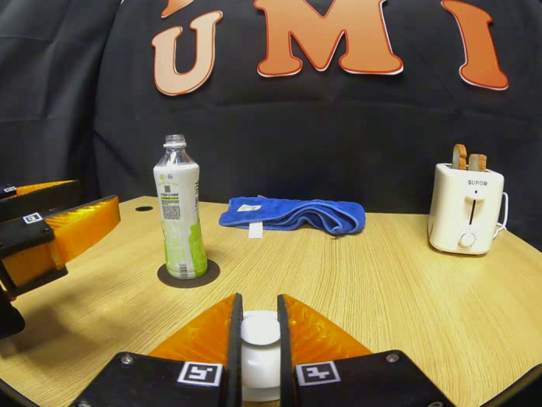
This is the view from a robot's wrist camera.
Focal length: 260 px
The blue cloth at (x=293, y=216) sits 21.0 inches from the camera.
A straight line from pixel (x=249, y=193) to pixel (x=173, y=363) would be 24.9 inches long.
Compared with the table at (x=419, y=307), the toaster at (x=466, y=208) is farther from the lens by 2.8 inches.
